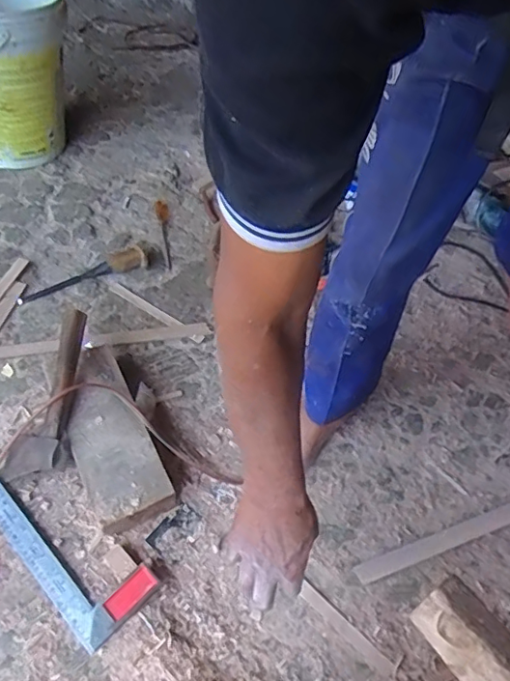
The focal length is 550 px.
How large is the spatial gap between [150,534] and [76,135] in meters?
1.105

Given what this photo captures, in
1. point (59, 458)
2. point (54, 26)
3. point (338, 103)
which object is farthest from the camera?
point (54, 26)

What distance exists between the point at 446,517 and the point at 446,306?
0.477 metres

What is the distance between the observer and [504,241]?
1084 mm

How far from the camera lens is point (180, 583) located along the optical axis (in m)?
0.794

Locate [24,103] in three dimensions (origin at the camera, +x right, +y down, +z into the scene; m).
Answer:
(-0.529, -0.543, 1.233)

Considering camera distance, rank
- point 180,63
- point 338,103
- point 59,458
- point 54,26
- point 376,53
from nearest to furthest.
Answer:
point 376,53 < point 338,103 < point 59,458 < point 54,26 < point 180,63

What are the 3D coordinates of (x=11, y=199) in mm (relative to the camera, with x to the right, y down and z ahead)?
(-582, -336, 1281)

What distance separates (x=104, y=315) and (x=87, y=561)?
473 millimetres

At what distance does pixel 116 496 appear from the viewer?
79.9 cm

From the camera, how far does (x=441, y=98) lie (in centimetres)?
51.7

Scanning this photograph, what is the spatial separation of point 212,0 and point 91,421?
2.388 feet

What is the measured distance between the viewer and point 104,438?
85.8 cm

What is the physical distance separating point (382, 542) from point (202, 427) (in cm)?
34.1

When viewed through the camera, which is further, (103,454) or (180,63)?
(180,63)

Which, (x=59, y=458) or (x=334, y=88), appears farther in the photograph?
(x=59, y=458)

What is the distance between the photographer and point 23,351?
3.280 feet

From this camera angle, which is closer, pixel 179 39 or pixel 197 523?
pixel 197 523

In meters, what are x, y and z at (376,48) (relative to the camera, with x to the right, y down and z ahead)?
(0.053, -0.128, 0.245)

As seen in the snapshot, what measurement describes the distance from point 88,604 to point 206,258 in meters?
0.723

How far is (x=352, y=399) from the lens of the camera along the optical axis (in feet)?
2.777

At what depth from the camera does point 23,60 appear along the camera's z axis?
1159 millimetres

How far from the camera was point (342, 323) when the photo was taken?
701 mm
